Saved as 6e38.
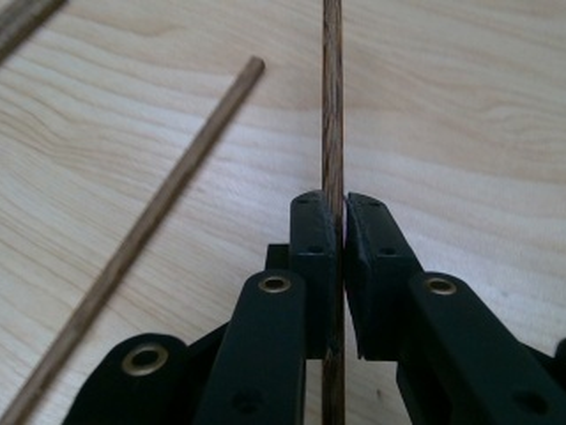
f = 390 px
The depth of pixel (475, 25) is 18.8 cm.
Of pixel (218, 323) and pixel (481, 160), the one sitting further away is pixel (481, 160).
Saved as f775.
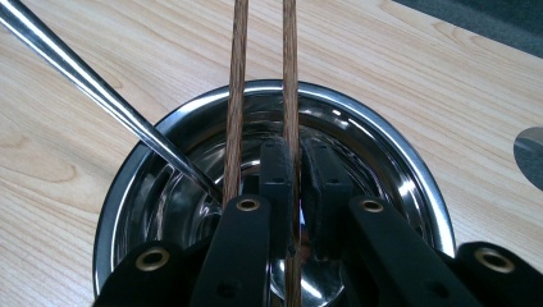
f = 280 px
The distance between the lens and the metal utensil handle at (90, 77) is 10.7 cm.
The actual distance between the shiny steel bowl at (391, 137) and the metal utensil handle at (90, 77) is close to 12.8 cm.
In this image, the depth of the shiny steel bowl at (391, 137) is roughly 12.5 cm.
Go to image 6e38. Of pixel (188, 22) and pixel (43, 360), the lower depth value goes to pixel (43, 360).
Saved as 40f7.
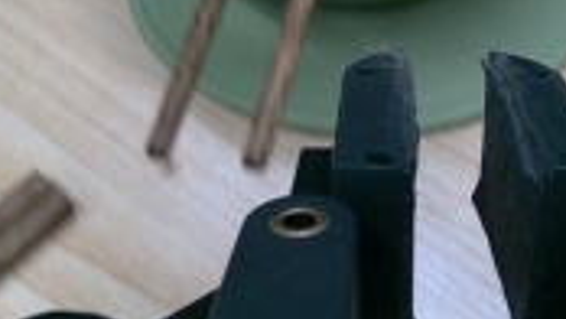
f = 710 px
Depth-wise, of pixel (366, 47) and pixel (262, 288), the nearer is pixel (262, 288).
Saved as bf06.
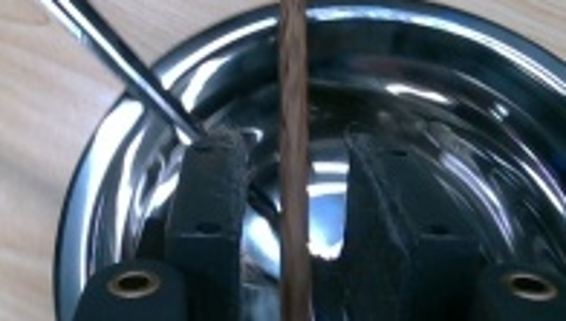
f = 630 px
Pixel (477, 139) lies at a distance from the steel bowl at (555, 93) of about 2.3 cm.
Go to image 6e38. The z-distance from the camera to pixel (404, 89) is 17.1 cm.
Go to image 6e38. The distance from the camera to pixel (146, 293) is 13.5 cm.
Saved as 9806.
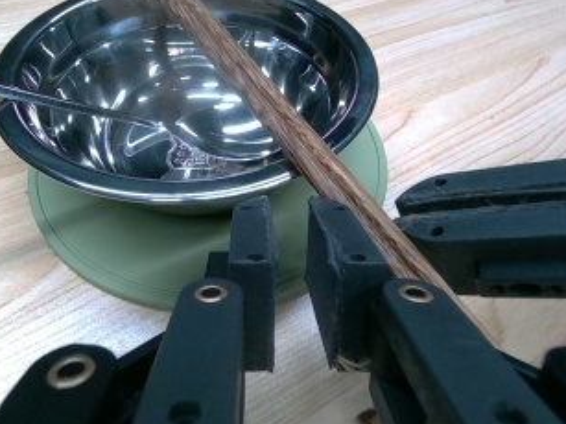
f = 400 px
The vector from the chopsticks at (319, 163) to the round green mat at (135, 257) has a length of 8.3 cm.
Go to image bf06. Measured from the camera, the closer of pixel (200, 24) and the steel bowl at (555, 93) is the steel bowl at (555, 93).
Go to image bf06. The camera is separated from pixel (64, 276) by 12.3 cm.
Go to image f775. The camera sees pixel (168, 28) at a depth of 21.2 cm.
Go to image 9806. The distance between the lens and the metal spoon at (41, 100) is 12.8 cm.
